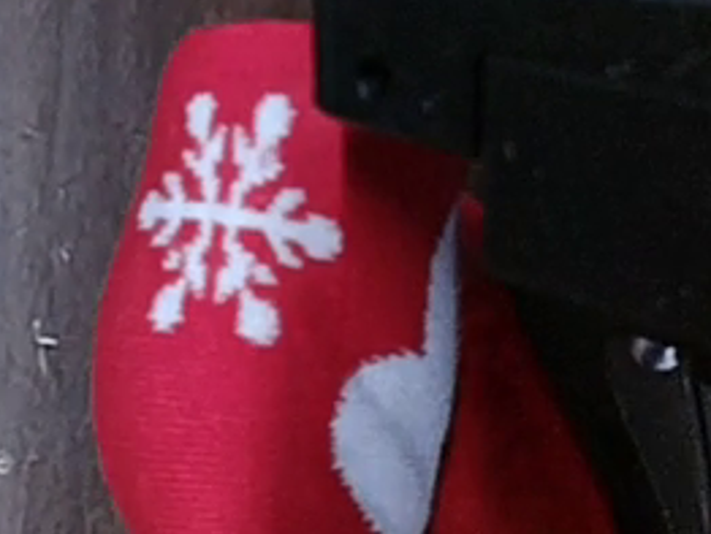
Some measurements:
Query: Give the depth of pixel column 598, row 77 relative to the camera. No need to be exact.
Result: 5 cm
Query: how far away is pixel column 234, row 283 from the camera in this shot
No need to be exact.
Result: 8 cm
Query: Quick check: how far is pixel column 12, row 459 from pixel column 375, row 199? No need to be exact.
Result: 6 cm
Query: Range to pixel column 503, row 519? No need to be exact.
Result: 11 cm
Query: Please estimate how far pixel column 63, row 313 lies from pixel column 234, row 283. No need to be exact.
Result: 4 cm
Query: Please determine whether pixel column 375, row 199 is closer to the camera than pixel column 63, row 313. Yes or no?
Result: yes
